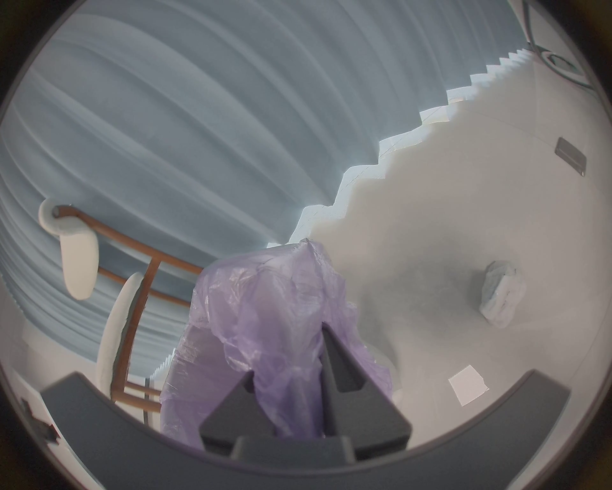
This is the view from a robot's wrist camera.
depth of pixel <384, 262>
Report lengths in m. No need to be exact.
Answer:
Roughly 0.37 meters.
how much behind pixel <390, 184> is pixel <244, 240>
Report lengths in m. No need to be exact.
Answer:
I'd say 0.17 meters.
What's nearer the camera in this picture, pixel <248, 165> or pixel <370, 269>?
Answer:
Pixel <370, 269>, by the look of it.
